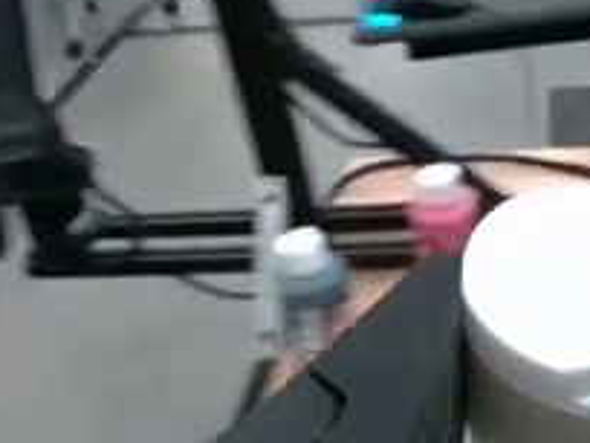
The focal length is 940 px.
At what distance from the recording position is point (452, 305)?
0.091 meters

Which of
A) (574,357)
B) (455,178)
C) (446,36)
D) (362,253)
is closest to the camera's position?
(574,357)

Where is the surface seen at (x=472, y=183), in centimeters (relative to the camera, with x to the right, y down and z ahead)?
(15.2, -3.1, 78.9)

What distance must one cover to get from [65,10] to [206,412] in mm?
2070

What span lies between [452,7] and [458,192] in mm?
468

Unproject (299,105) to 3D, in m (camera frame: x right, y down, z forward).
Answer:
(0.007, -0.104, 0.853)

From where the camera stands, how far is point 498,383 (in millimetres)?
88

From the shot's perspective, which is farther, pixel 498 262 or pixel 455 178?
pixel 455 178

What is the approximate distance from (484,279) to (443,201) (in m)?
0.603

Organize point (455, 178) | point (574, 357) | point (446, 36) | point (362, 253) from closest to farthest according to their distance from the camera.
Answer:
point (574, 357), point (455, 178), point (362, 253), point (446, 36)

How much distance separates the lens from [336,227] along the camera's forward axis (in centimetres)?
91.2

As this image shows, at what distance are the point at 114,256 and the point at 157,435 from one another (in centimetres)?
105.3

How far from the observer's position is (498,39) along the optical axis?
3.550 feet

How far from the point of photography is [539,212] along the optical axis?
0.322ft

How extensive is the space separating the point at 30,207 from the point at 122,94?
89.15 inches

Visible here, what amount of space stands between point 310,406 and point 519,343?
23mm

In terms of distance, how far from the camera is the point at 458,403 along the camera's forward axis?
0.294 feet

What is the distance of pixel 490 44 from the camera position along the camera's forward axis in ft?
3.583

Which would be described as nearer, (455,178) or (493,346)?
(493,346)

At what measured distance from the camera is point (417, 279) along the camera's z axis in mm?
99

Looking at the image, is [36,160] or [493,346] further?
[36,160]

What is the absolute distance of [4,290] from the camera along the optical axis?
7.976 ft

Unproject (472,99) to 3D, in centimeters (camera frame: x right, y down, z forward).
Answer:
(50.0, -33.8, 258.8)
